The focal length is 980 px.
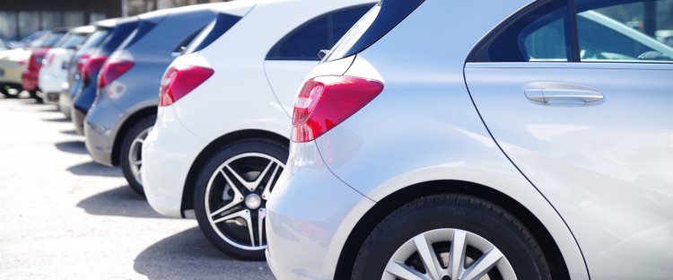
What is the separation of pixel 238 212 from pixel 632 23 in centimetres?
268

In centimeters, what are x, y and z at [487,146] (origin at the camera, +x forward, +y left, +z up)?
(343, -53, -2)

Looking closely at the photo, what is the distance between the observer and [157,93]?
308 inches

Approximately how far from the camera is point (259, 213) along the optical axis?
566 centimetres

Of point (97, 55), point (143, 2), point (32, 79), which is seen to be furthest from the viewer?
point (143, 2)

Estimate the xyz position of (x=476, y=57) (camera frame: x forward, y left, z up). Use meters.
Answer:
(3.55, -0.51, 0.30)

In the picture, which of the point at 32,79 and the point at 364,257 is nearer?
the point at 364,257

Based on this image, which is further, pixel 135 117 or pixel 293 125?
pixel 135 117

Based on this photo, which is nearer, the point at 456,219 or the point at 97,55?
the point at 456,219

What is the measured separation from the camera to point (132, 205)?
7.73 meters

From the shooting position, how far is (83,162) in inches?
412

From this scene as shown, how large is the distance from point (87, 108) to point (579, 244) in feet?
22.3

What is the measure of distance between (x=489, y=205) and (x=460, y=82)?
0.46 meters

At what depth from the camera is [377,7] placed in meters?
3.81

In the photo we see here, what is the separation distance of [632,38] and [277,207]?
4.89 feet

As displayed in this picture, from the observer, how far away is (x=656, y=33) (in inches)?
148

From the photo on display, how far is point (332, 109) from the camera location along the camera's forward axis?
3588 millimetres

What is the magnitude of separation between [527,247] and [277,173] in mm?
2375

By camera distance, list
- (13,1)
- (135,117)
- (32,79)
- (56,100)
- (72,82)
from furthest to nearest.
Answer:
(13,1) → (32,79) → (56,100) → (72,82) → (135,117)

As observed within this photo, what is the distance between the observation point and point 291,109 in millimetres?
5504

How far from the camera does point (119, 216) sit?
23.8ft

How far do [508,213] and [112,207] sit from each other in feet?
15.6

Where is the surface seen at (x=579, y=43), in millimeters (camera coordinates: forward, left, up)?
(3551, -878, 349)
